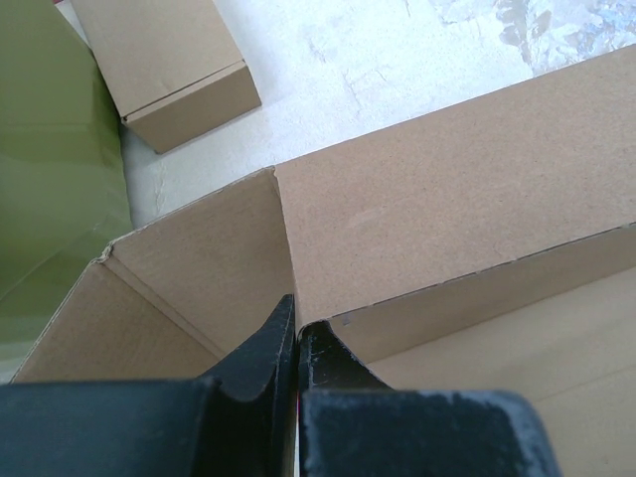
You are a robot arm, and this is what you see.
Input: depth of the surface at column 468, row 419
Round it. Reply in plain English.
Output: Approximately 3 centimetres.
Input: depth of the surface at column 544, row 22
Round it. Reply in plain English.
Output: Approximately 31 centimetres.
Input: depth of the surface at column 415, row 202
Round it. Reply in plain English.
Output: Approximately 11 centimetres.
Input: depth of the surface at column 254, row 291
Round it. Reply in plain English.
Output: Approximately 18 centimetres.
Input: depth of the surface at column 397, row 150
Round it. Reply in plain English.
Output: Approximately 12 centimetres.
